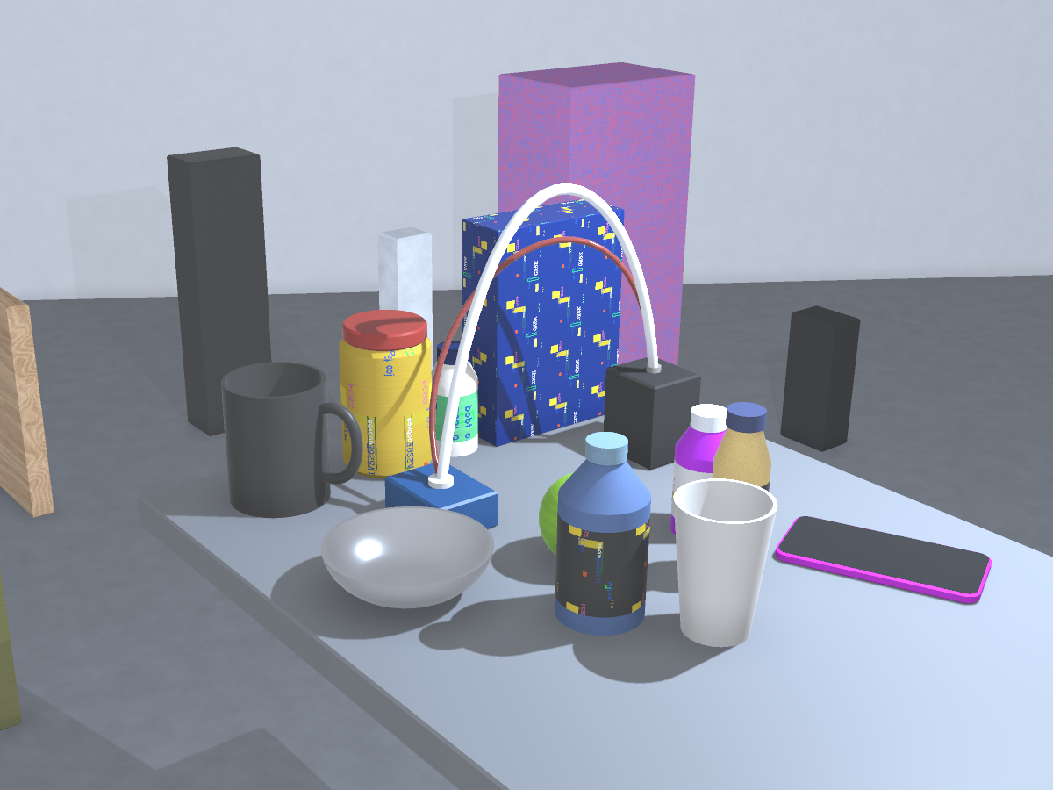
Input: How distant is the bottle @ (602, 542) from the cup @ (720, 556)? Roughly is fine. Say it as you would aloud.
Output: eighty-three millimetres
Input: How distant is the bowl @ (407, 555) from the phone @ (885, 559)? Roughly is fine. Say it as you would aloud.
Output: three hundred seventy-nine millimetres
Input: How distant is the point at (167, 690) from the point at (773, 537)? Roughly is fine. Say it as you would aloud.
Output: one thousand five hundred eighty-eight millimetres
Input: How distant is the point at (725, 461) from the point at (139, 243)? Roughly is fine. Say it as you would aloud.
Output: three thousand eight hundred twelve millimetres
Input: How distant is the point at (10, 335) from the point at (566, 427)? Roughly is fine. Say it as you would aloud.
Output: one thousand nine hundred eight millimetres
Input: Please tell me the depth of the bowl @ (407, 555) as seen from the camera. Roughly is fine. Say it as you would aloud.
Output: one thousand sixty-five millimetres
